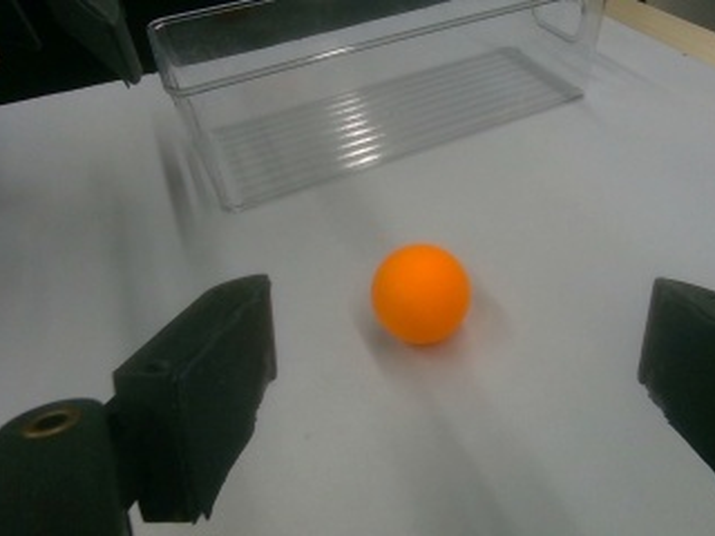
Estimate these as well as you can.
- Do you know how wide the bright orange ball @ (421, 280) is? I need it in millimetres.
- about 39 millimetres
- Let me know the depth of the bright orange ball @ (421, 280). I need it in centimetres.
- about 18.3 centimetres
